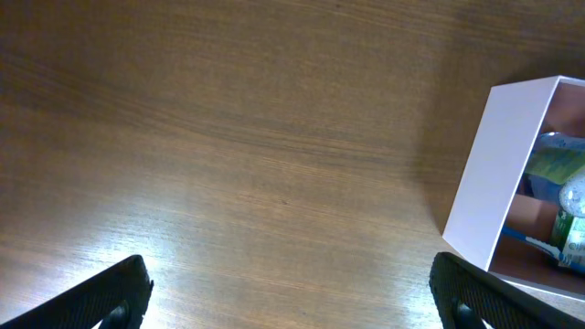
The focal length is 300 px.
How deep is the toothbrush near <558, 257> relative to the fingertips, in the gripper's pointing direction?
0.192 m
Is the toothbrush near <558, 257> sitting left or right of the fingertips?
right
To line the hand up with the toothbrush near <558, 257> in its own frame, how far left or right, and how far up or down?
right by 0.310 m / down by 0.176 m
